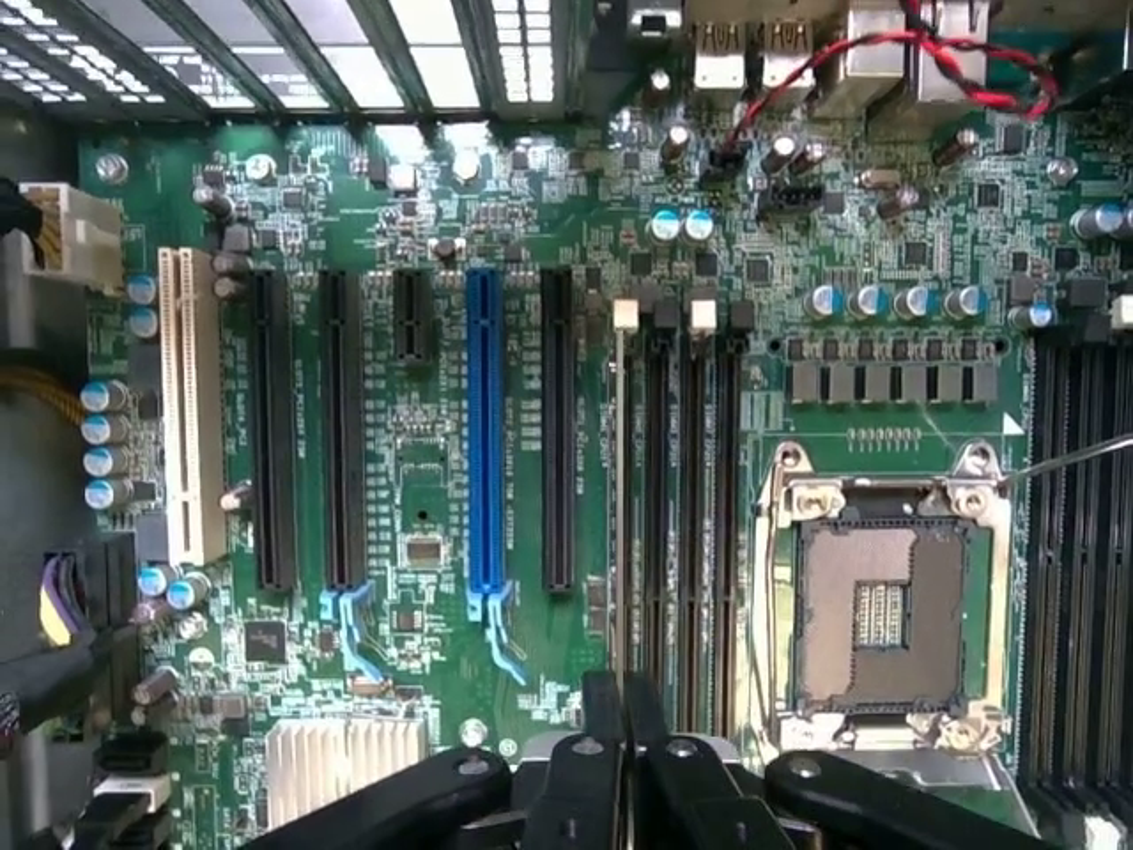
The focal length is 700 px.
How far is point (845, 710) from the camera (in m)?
0.21
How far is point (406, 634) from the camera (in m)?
0.21
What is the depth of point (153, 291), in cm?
19.1
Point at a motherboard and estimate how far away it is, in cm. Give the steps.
Location: (478, 415)
Endpoints: (90, 485), (1025, 463)
Size in the image = sqrt((1025 - 90)^2 + (485 - 463)^2) = 935 px
Real size: about 27.0 cm
Depth = focal length * real size / size in the image = 700 * 27.0 / 935 = 20.2 cm
